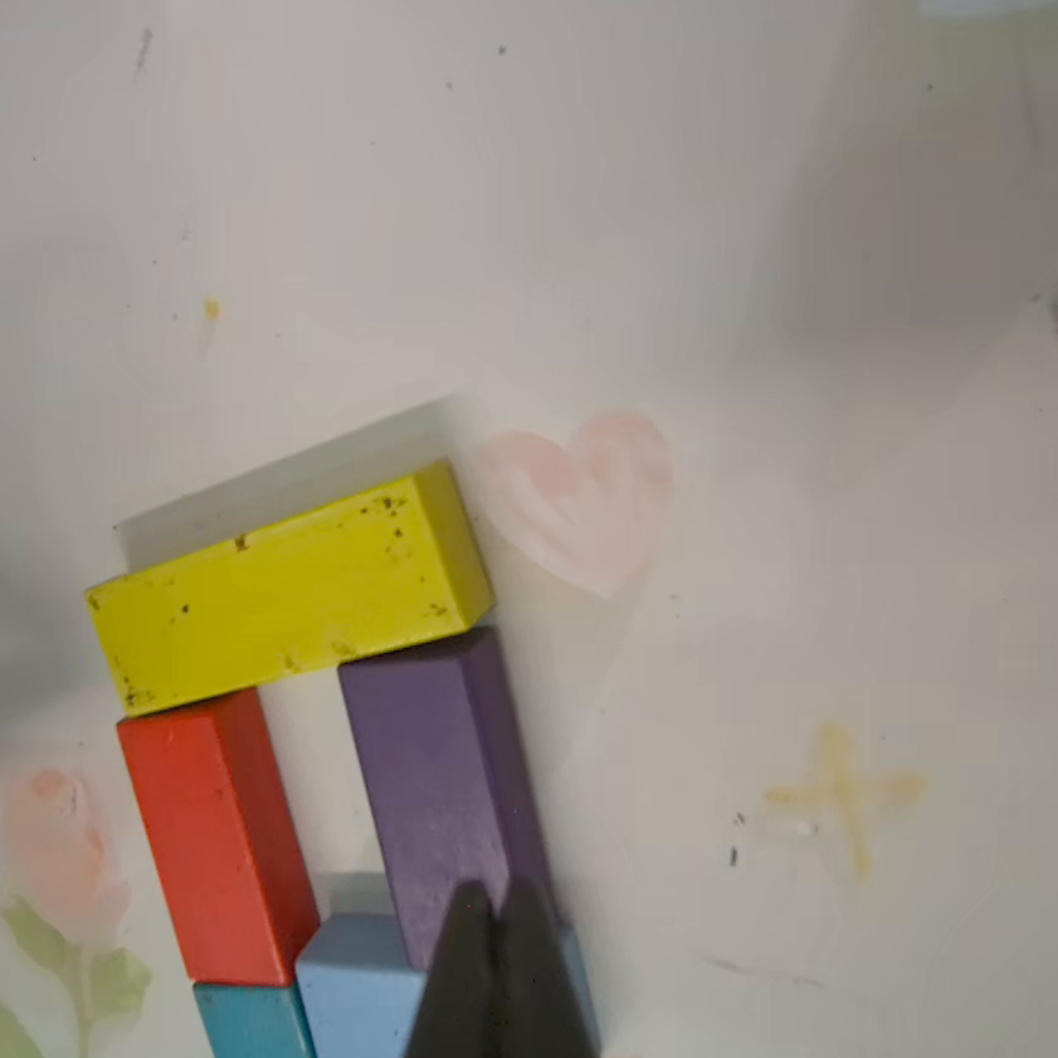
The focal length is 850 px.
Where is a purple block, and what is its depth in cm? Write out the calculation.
Pixel: (437, 774)
Edge pixels: (373, 815), (531, 777)
Size in pixels = sqrt((531 - 373)^2 + (815 - 777)^2) = 163 px
Real size: about 3.4 cm
Distance = focal length * real size / size in pixels = 850 * 3.4 / 163 = 17.7 cm
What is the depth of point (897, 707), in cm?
15.4
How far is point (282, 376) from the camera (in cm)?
19.2
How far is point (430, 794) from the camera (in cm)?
17.2
